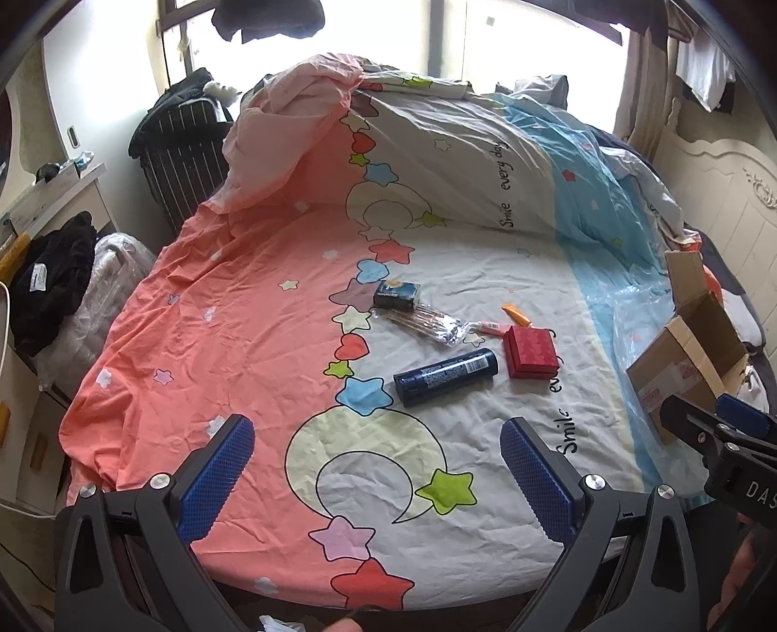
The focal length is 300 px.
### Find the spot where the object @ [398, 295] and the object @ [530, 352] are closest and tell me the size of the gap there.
about 138 millimetres

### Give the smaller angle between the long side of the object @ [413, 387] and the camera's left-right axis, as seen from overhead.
about 19°

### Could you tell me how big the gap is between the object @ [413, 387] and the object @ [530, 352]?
about 23 millimetres

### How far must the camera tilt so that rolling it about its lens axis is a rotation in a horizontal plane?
about 40°

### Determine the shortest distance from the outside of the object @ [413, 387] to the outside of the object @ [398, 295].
about 105 millimetres

